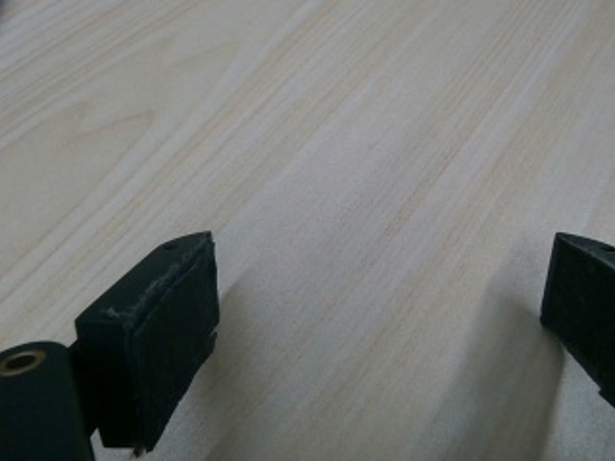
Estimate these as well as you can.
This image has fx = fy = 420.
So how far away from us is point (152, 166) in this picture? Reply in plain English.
Looking through the camera, point (152, 166) is about 13.0 cm away.
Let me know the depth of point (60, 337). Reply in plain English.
Point (60, 337) sits 10.7 cm from the camera.
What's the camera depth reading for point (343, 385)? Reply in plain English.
In camera coordinates, point (343, 385) has a depth of 9.7 cm.
